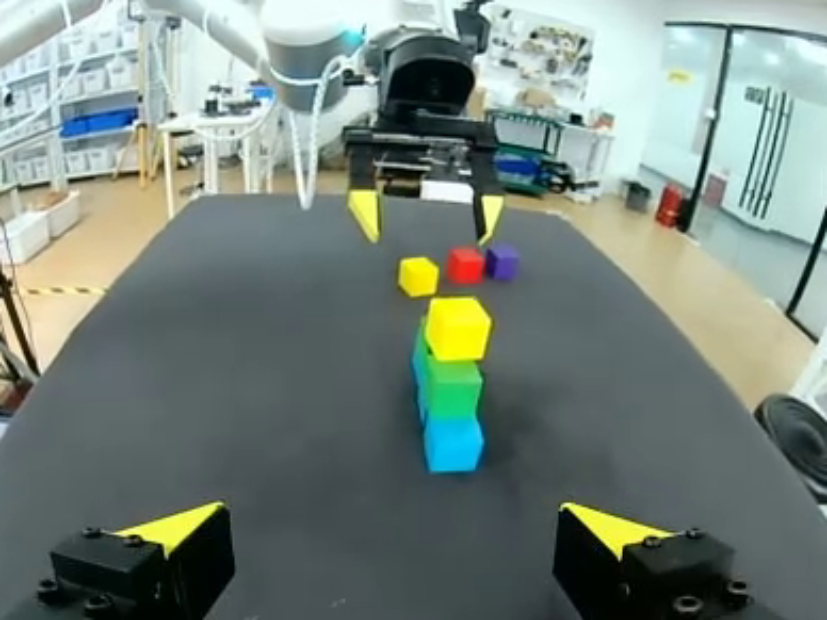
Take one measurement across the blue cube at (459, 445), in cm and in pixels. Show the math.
Physical size ≈ 3.6 cm
Endpoints: (425, 445), (482, 445)
Size in the image = 482 − 425 = 57 px
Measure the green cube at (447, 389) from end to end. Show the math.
Physical size ≈ 3.4 cm
Endpoints: (423, 386), (478, 395)
Size in the image = √((478 − 423)² + (395 − 386)²) = 56 px
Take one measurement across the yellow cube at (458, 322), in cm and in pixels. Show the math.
Physical size ≈ 4.1 cm
Endpoints: (458, 297), (458, 361)
Size in the image = 361 − 297 = 64 px
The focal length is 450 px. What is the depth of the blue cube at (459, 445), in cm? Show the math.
Distance = focal length × physical size / size in the image = 450 × 3.6 / 57 = 28.4 cm
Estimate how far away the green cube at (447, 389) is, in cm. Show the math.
Distance = focal length × physical size / size in the image = 450 × 3.4 / 56 = 27.3 cm
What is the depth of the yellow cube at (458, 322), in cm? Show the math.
Distance = focal length × physical size / size in the image = 450 × 4.1 / 64 = 28.8 cm
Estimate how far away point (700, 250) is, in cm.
354.7
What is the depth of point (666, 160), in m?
4.095
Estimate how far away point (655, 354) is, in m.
0.431
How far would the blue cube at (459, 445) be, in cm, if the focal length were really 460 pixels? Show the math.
Distance = focal length × physical size / size in the image = 460 × 3.6 / 57 = 29.1 cm
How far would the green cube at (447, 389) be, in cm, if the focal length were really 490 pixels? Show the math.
Distance = focal length × physical size / size in the image = 490 × 3.4 / 56 = 29.8 cm
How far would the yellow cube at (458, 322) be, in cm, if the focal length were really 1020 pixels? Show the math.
Distance = focal length × physical size / size in the image = 1020 × 4.1 / 64 = 65.3 cm
